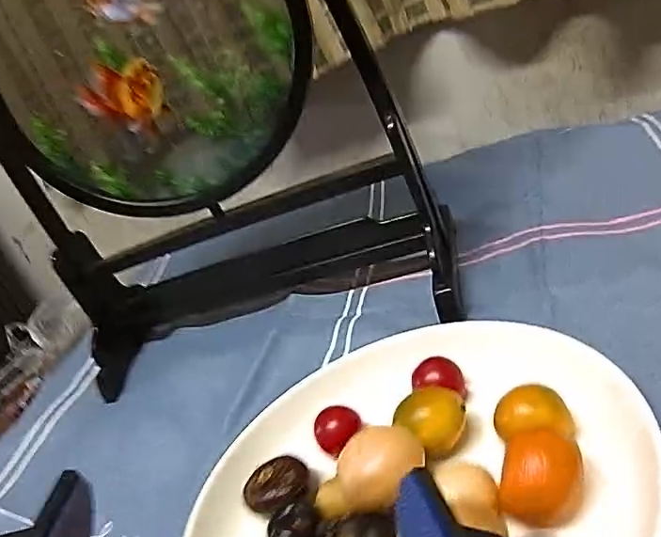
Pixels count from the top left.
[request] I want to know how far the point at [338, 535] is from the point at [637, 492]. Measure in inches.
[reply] Roughly 5.8 inches.
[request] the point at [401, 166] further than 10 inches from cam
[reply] Yep.
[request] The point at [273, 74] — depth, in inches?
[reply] Roughly 16.7 inches.
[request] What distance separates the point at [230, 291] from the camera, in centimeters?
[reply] Roughly 53.3 centimeters.
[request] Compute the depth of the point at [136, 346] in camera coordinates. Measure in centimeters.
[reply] Roughly 57.7 centimeters.
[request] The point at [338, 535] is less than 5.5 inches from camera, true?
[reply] Nope.
